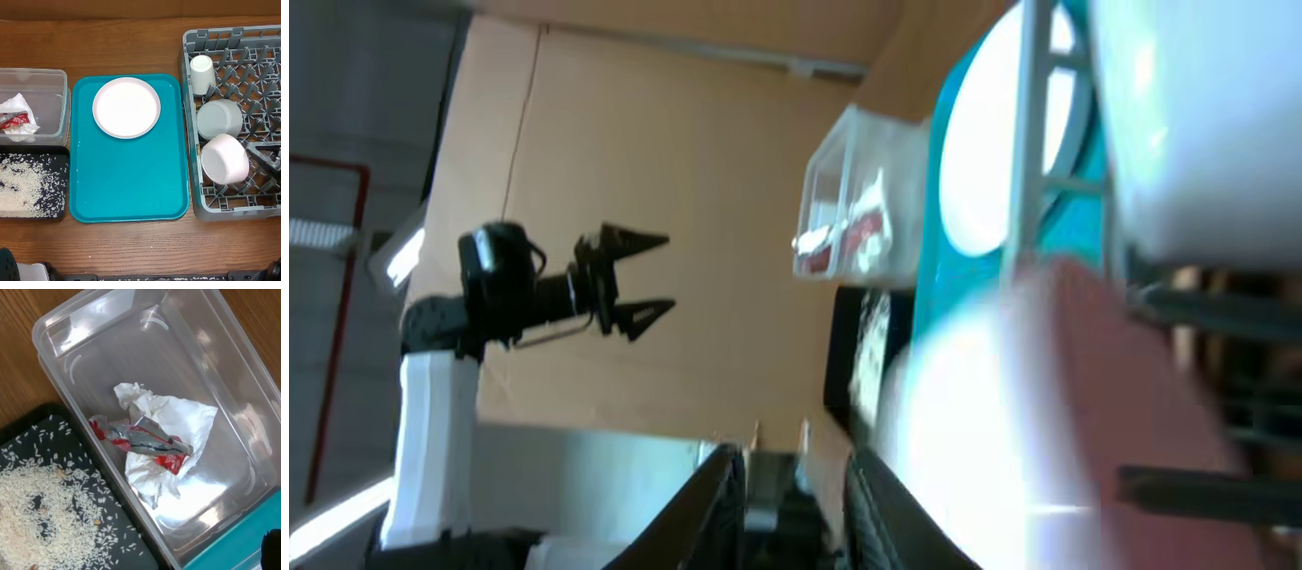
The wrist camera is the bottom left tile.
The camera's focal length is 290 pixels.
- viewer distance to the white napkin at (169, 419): 36.0 centimeters
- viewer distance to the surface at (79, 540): 35.7 centimeters
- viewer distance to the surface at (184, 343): 40.0 centimeters
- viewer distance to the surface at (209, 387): 40.4 centimeters
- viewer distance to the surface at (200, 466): 39.4 centimeters
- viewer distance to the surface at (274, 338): 43.3 centimeters
